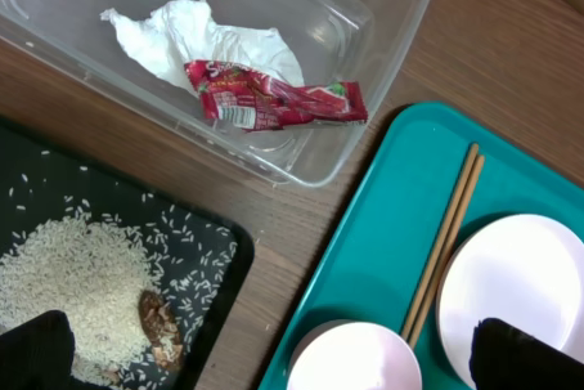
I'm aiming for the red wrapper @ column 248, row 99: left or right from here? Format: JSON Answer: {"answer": "left"}
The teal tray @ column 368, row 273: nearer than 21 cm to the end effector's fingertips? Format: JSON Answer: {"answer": false}
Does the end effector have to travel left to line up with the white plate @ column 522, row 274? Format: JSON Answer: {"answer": false}
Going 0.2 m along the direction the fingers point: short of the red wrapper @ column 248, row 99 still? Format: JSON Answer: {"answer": true}
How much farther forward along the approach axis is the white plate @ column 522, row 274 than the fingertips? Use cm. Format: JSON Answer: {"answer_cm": 27.3}
